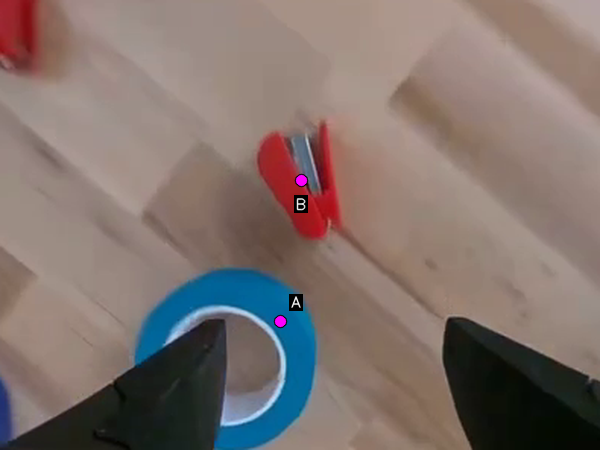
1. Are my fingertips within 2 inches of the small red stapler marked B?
no
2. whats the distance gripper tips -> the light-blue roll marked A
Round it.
2 inches
